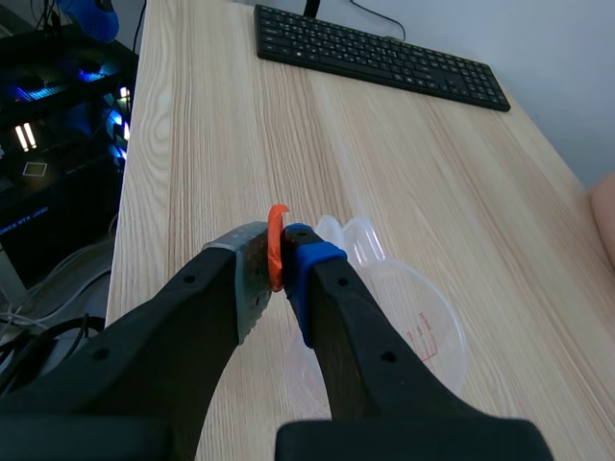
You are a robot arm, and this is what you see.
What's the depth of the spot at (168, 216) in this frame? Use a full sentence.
The camera sees the spot at (168, 216) at a depth of 0.30 m.

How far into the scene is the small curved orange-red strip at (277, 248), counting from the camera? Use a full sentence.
From the viewpoint of this photo, the small curved orange-red strip at (277, 248) is 0.12 m away.

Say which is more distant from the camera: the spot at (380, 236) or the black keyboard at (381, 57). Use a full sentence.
Of the spot at (380, 236) and the black keyboard at (381, 57), the one with the larger depth is the black keyboard at (381, 57).

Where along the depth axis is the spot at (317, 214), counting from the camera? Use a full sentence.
In this image, the depth of the spot at (317, 214) is roughly 0.35 m.

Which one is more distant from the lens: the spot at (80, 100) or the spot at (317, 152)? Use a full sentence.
Comparing the spot at (317, 152) and the spot at (80, 100), the more distant object is the spot at (80, 100).

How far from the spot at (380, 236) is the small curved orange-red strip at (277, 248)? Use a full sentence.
The 3D distance between the small curved orange-red strip at (277, 248) and the spot at (380, 236) comes to 0.25 m.

